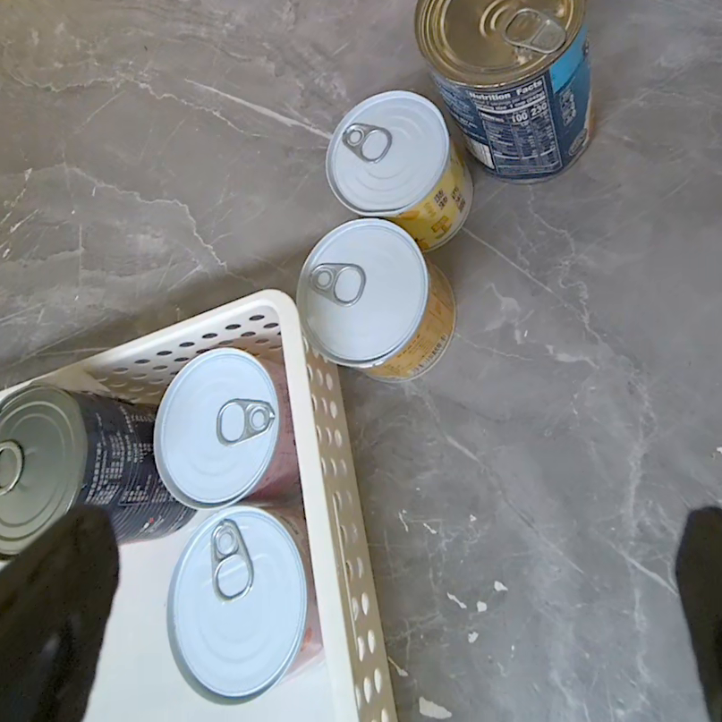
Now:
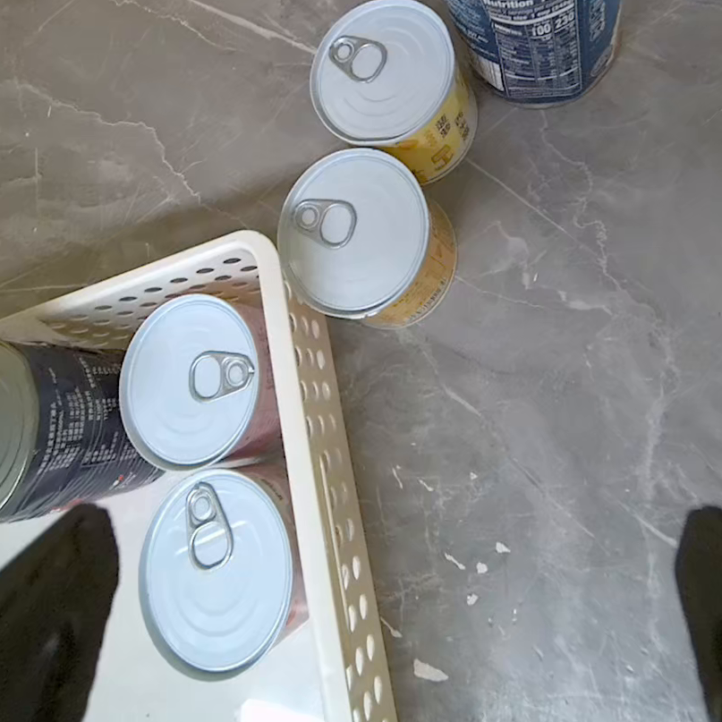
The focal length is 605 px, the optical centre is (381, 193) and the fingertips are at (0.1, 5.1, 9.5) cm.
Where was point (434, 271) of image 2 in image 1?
[434, 326]
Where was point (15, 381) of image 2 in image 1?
[66, 424]
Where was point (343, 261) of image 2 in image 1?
[353, 317]
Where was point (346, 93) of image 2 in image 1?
[357, 172]
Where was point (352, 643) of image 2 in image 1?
[361, 674]
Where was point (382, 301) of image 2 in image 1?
[387, 351]
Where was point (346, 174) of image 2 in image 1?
[357, 241]
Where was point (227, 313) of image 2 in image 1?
[252, 365]
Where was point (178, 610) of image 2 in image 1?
[201, 638]
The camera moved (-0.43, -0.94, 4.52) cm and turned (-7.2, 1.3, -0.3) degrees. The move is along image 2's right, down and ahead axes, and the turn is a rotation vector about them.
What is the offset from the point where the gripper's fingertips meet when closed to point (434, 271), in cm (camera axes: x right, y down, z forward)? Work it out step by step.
In image 1: (434, 326)
Lens distortion: small, but non-square pixels can throw off triangulation
Estimated depth ≈ 29.2 cm
Right of the camera ≈ 2.6 cm
Down from the camera ≈ 3.5 cm
From the fingertips = (right, down, depth) − fingertips = (2.6, 3.5, 29.2) − (0.1, 5.1, 9.5) = (2.5, -1.6, 19.7) cm
Between the fingers? no
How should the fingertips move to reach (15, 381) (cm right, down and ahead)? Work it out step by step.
In image 1: (66, 424)
Lens distortion: small
Corrected for the turn = (66, 424) rotated by (7.2, -1.3, 0.3) degrees = (60, 341)
Shift in x = 60 − 15 = 45 px
Pixels from centre = 60 − 381 = -321 px
Depth = (focal length × move right − pixels from centre × move ahead) ÷ shift = (605 × (-0.43) − (-321) × 4.52) ÷ 45 = (-260.15 − (-1450.92)) ÷ 45 = 1190.77 ÷ 45 = 26.5 cm
Right of the camera ≈ -16.1 cm
Down from the camera ≈ 7.7 cm
From the fingertips = (right, down, depth) − fingertips = (-16.1, 7.7, 26.5) − (0.1, 5.1, 9.5) = (-16.2, 2.6, 17.0) cm
Between the fingers? no
